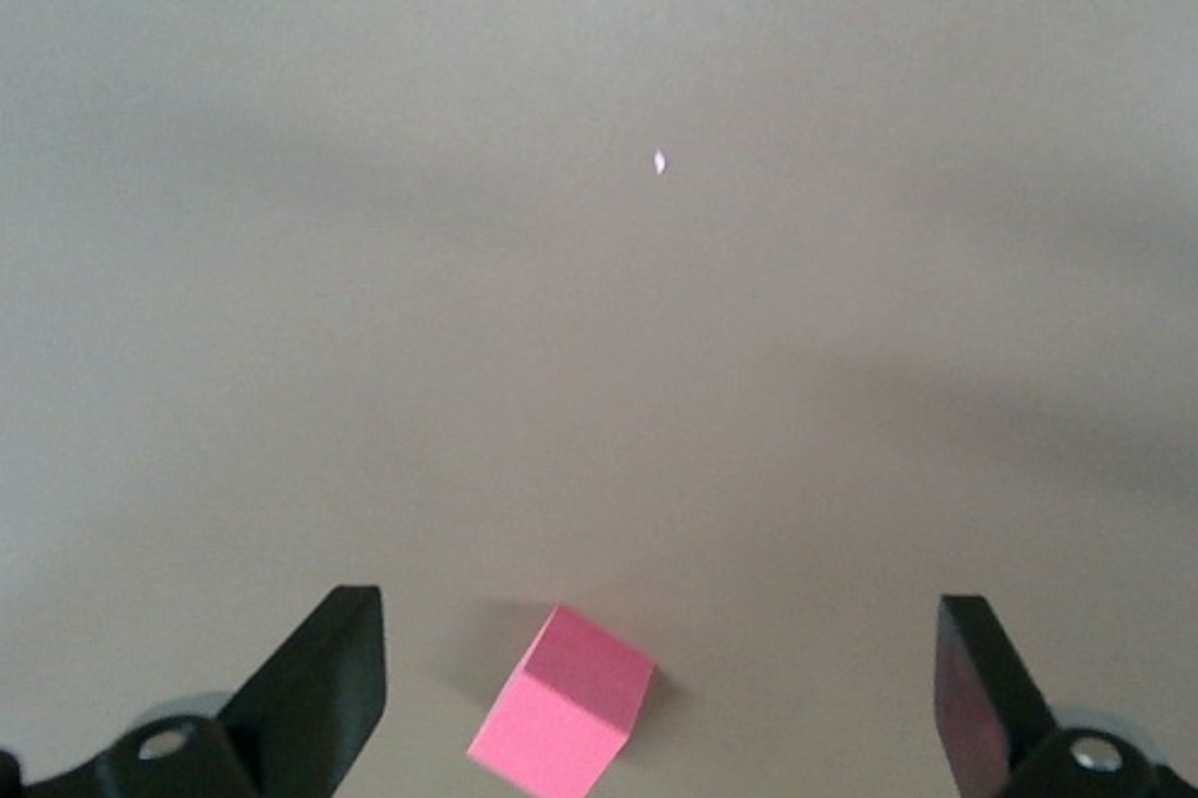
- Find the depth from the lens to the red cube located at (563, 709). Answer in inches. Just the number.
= 17.5
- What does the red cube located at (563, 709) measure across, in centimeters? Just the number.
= 6.2
